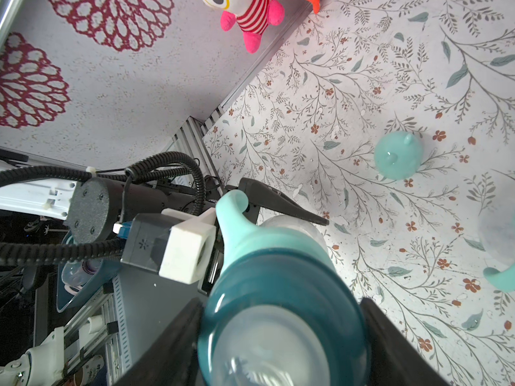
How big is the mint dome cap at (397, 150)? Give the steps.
True size ≈ 6.8 cm
Edges: (395, 131), (402, 179)
Size in pixels = √((402 − 395)² + (179 − 131)²) = 49 px
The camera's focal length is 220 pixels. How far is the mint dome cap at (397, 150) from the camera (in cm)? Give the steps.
Depth = focal length × true size ÷ size in pixels = 220 × 6.8 ÷ 49 = 30.5 cm
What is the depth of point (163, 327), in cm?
53.7
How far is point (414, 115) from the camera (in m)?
0.35
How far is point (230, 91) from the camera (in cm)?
61.9
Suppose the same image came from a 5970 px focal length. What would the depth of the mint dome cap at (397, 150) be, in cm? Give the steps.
Depth = focal length × true size ÷ size in pixels = 5970 × 6.8 ÷ 49 = 828.5 cm
